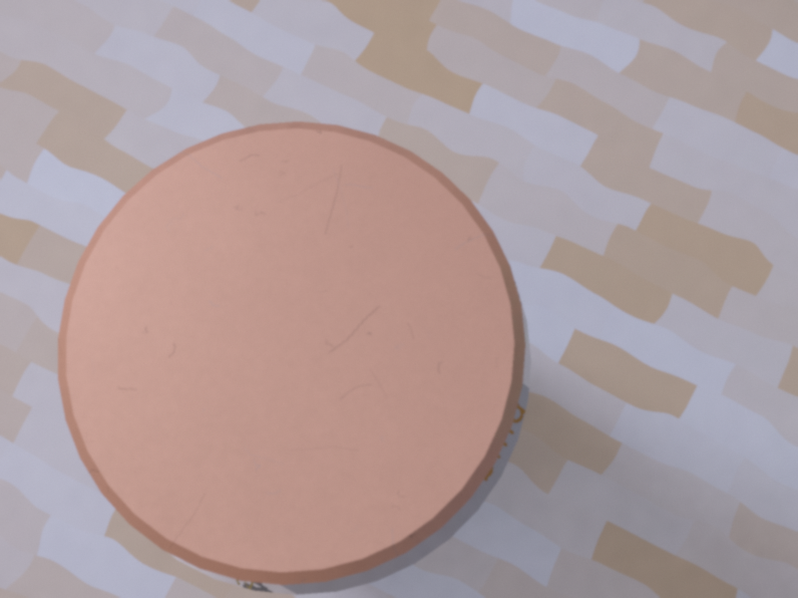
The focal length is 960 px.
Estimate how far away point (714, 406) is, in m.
0.283
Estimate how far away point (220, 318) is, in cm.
15.0
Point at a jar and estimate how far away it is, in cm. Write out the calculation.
Position in the image: (294, 358)
Edges: (100, 222), (491, 490)
Span in the image = √((491 - 100)² + (490 - 222)²) = 474 px
Real span ≈ 7.8 cm
Distance from the camera = focal length × real span / span in the image = 960 × 7.8 / 474 = 15.8 cm
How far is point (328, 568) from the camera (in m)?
0.143
